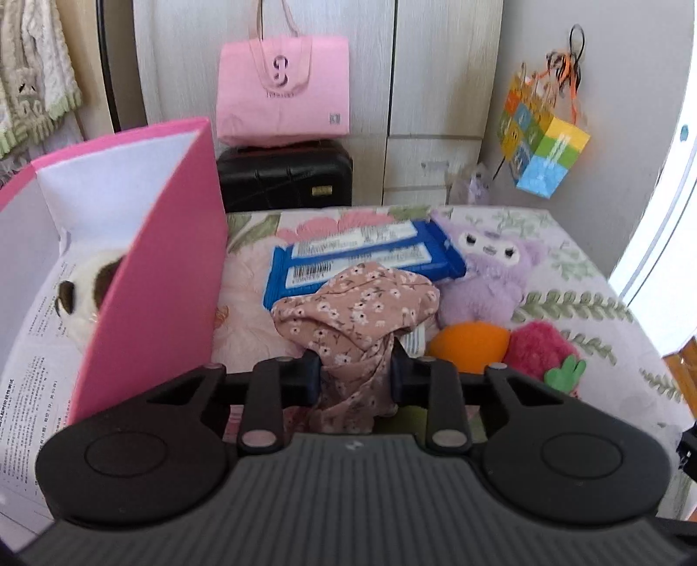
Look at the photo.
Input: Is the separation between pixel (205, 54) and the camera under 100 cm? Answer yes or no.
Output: yes
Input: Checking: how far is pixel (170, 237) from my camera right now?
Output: 13.6 cm
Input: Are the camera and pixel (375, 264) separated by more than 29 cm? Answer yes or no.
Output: no
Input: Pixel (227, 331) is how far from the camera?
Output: 20.4 cm
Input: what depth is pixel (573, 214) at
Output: 61.7 cm
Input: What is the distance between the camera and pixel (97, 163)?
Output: 20.6 cm
